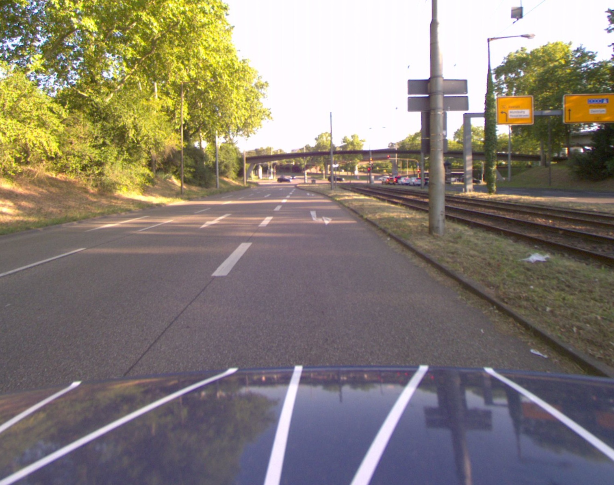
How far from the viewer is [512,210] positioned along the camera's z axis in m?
17.0

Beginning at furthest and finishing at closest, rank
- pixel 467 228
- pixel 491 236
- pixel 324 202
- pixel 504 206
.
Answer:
pixel 324 202 > pixel 504 206 > pixel 467 228 > pixel 491 236

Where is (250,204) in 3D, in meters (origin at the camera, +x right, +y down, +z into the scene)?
(-3.67, -2.53, 23.64)

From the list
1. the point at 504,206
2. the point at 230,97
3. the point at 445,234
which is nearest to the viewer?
the point at 445,234

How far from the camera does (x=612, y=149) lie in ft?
125

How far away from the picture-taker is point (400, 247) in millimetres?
8190

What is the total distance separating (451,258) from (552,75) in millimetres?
49538

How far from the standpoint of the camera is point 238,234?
11.3 m

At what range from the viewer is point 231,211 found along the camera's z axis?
62.4ft

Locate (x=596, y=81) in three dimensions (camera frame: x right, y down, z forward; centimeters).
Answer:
(3003, -1676, 3692)

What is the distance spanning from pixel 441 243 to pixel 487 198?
53.6ft

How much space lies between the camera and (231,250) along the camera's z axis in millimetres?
8787

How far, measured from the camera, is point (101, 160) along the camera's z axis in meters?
22.4

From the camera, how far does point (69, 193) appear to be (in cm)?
2023

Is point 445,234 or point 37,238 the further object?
point 37,238

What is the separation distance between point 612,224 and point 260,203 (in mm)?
17431

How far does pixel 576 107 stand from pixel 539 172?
31.6m

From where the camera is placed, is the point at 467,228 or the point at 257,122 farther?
the point at 257,122

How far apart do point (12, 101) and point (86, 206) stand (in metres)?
6.24

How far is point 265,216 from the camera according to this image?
15925 mm

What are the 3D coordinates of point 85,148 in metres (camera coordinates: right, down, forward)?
(-14.48, -6.12, 23.02)

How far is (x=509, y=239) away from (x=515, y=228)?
8.40 ft

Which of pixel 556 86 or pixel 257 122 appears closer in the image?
pixel 556 86
